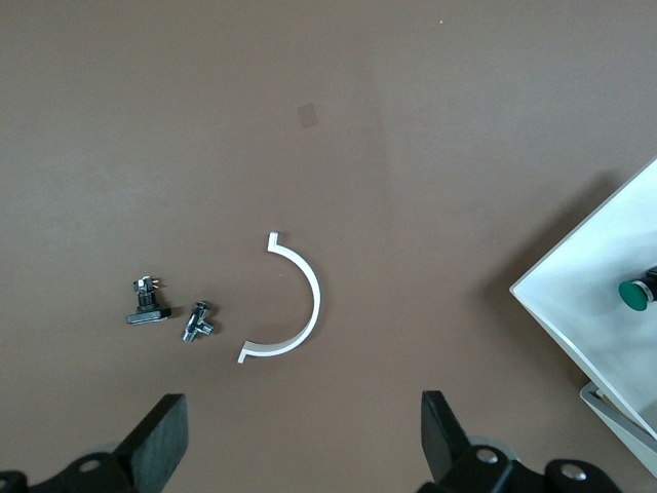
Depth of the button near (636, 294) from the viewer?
47.7 cm, roughly.
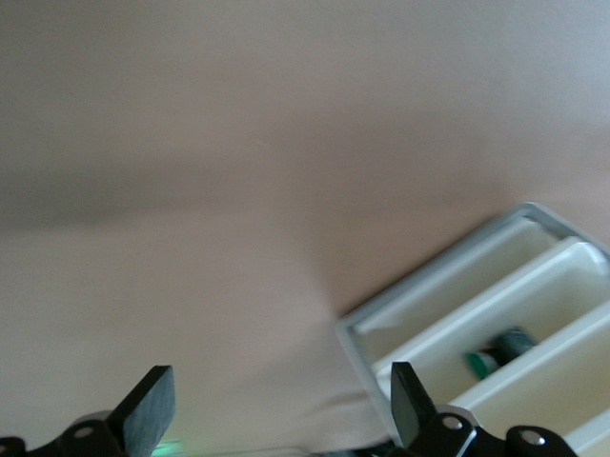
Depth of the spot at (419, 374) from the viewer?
41.1 cm, roughly.
